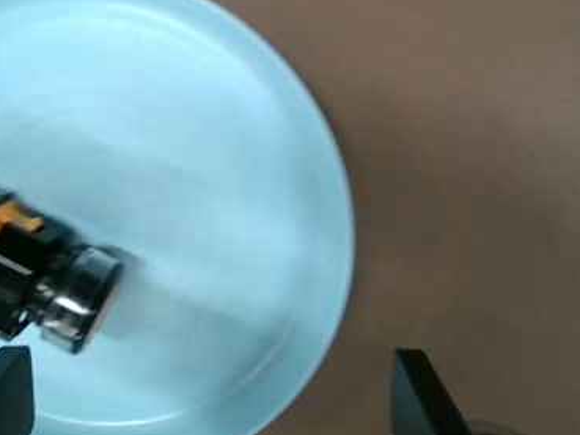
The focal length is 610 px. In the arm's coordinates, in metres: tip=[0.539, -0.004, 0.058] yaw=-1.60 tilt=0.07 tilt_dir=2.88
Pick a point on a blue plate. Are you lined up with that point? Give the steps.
Blue plate: at (90, 88)
Spot straight below the gripper: (224, 295)
Error right in the picture ≈ -0.045 m
Error up in the picture ≈ 0.077 m
Picture right, in the arm's axes = (cos(yaw), sin(yaw)) = (cos(-1.60), sin(-1.60)) = (-0.029, -1.000)
Picture up, in the arm's axes = (-sin(yaw), cos(yaw)) = (1.000, -0.029)
Move = error right × picture right + error up × picture up = -0.045 × (-0.029, -1.000) + 0.077 × (1.000, -0.029) = (0.078, 0.043) m
Goal = tip + move = (0.539, -0.004) + (0.078, 0.043) = (0.617, 0.039) m
Length of the move = √(0.078² + 0.043²) = 0.089 m
Lined up (within 0.02 m)? 0.089 ≥ 0.02, so no
